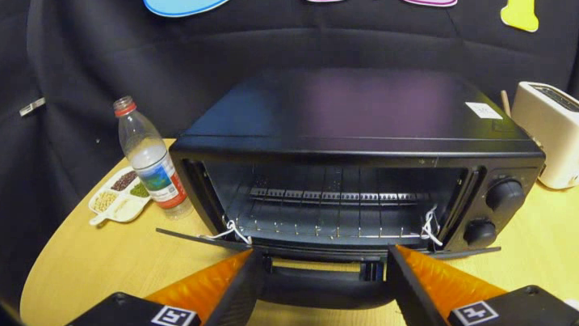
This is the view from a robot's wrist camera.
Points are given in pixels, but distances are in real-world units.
range the point at (490,290) to the point at (169,112) ... 76.9 centimetres
range the point at (473,35) to the point at (396,33) ... 21.1 centimetres
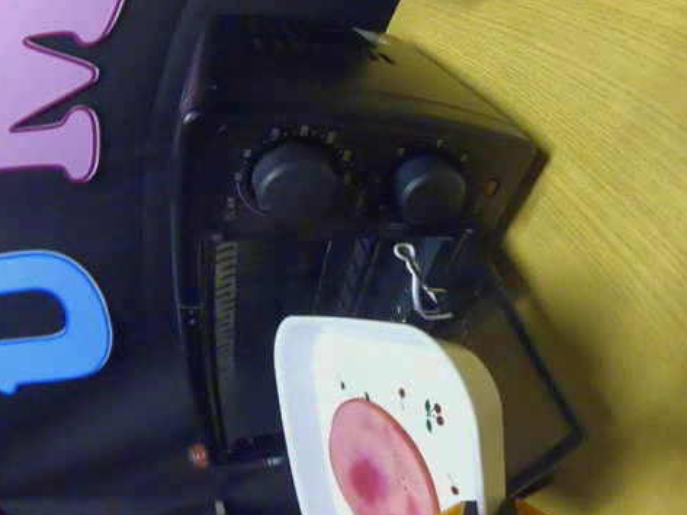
range the point at (671,186) to the toaster oven located at (347,212) ... 15.5 centimetres
range the point at (536,99) to the point at (536,303) ... 14.2 centimetres
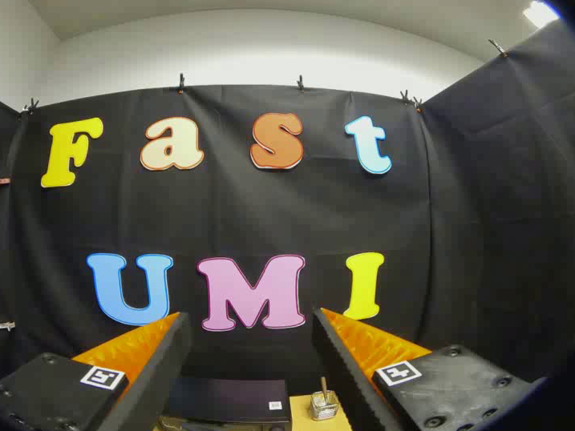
range the point at (184,204) to the point at (242,58) ... 111.4 centimetres
range the point at (407,300) to the point at (455,258) ... 28.7 centimetres
